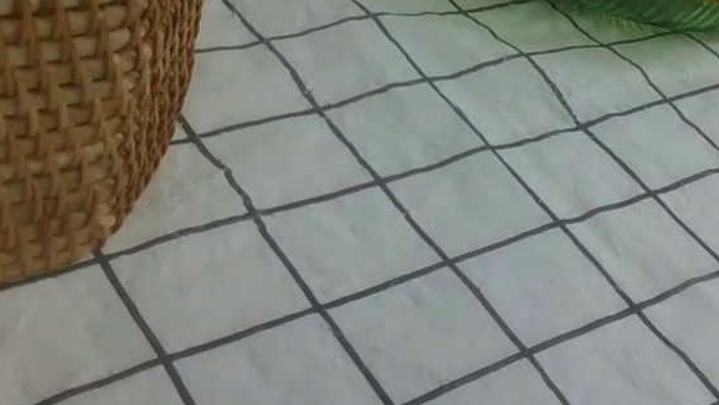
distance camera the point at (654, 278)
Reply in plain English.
Estimated at 38.0cm.

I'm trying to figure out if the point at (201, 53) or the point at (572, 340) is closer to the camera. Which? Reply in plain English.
The nearer one is the point at (572, 340).

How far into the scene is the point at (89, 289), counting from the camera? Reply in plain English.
Around 32.3cm.

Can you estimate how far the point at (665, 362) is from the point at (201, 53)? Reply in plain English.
Estimated: 19.0cm.

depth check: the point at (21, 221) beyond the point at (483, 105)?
Nope.

